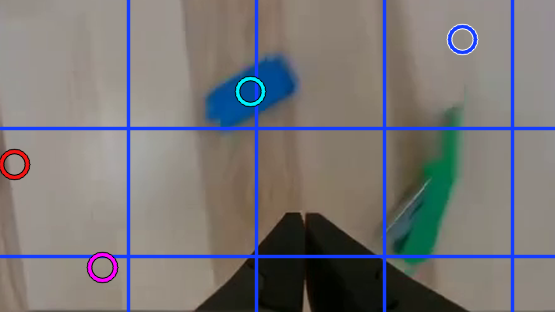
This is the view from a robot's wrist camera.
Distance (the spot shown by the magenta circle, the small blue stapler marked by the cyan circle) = 0.108 m.
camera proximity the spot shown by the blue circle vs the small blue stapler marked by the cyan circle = The small blue stapler marked by the cyan circle.
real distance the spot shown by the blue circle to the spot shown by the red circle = 0.217 m.
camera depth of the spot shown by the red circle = 0.180 m.
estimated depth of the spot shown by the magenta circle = 0.185 m.
